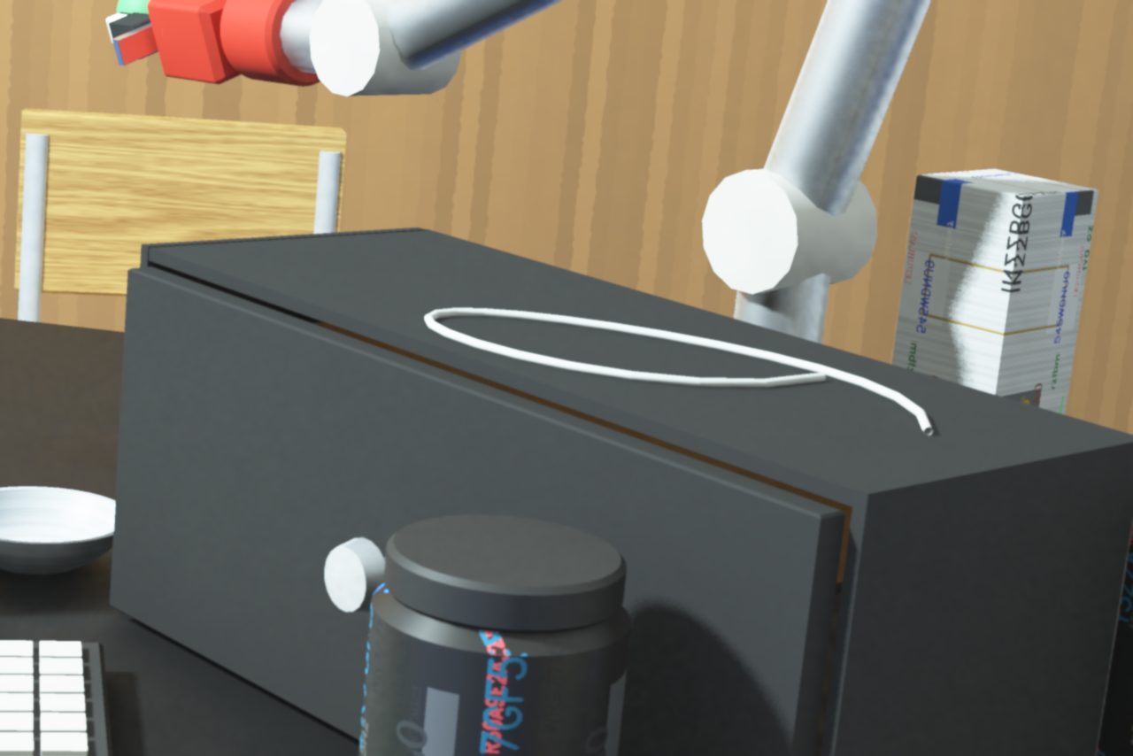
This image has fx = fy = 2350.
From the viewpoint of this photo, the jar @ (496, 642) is 70 cm away.
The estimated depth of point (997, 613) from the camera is 79 cm.
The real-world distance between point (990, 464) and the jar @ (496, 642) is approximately 18 cm.
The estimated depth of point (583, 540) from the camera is 75 cm.
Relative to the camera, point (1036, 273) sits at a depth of 121 cm.
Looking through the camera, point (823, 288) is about 119 cm away.
